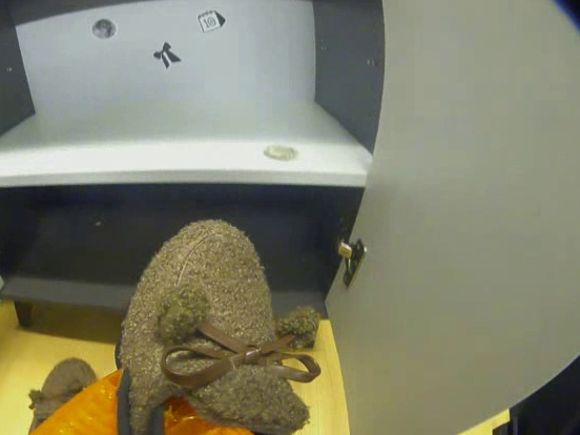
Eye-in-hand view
the spot at (205, 39) ↔ the spot at (236, 145) distance (centimeters):
26.5
range to the spot at (41, 49) (centimeters):
37.5
the spot at (16, 357) / the spot at (41, 49) distance (centimeters):
58.2
greater camera distance (the spot at (77, 316), the spot at (291, 417)):
spot at (77, 316)
the spot at (236, 145) depth from viewpoint (centimeters):
32.8
